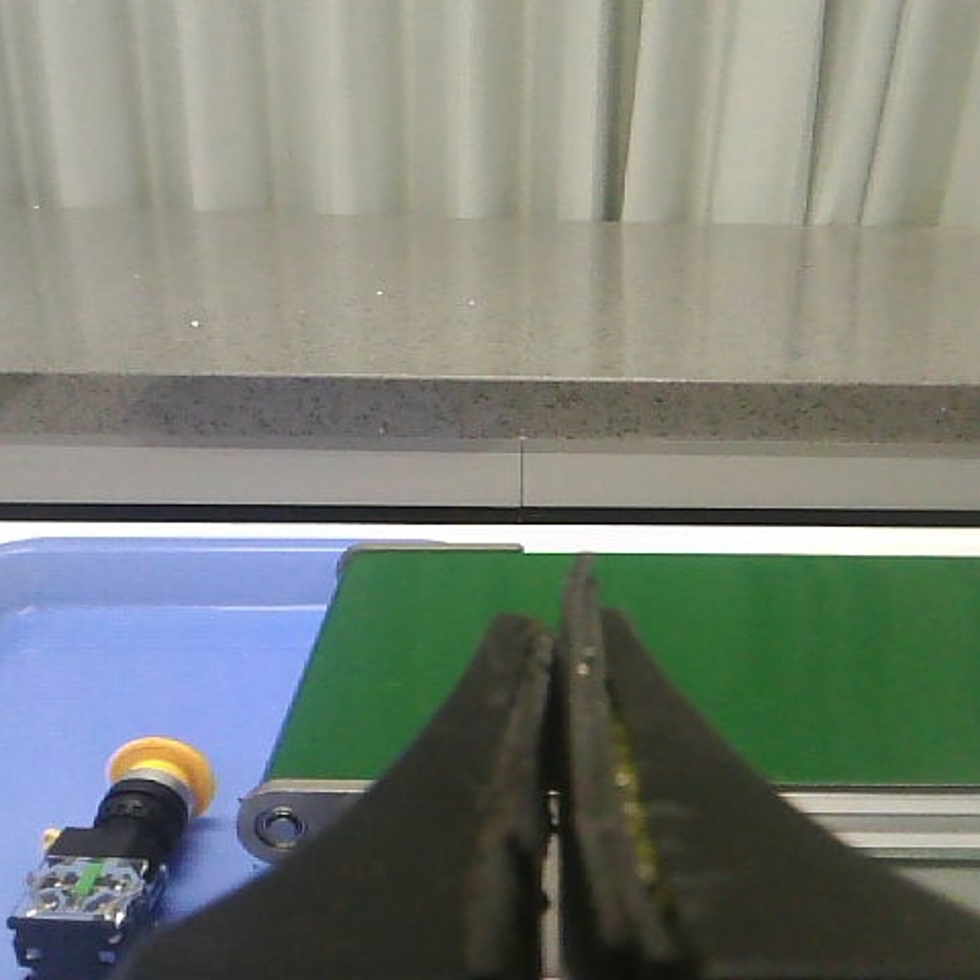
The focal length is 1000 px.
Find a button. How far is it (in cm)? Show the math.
Pixel: (111, 856)
Endpoints: (45, 833), (164, 887)
Size in the image = √((164 - 45)² + (887 - 833)²) = 131 px
Physical size ≈ 4.3 cm
Distance = focal length · physical size / size in the image = 1000 · 4.3 / 131 = 32.8 cm
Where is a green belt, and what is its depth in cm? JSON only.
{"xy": [819, 656], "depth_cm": 37.1}
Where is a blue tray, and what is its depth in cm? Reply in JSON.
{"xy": [23, 613], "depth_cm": 50.8}
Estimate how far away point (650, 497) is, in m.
0.620
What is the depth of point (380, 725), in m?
0.330
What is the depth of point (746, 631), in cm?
38.7
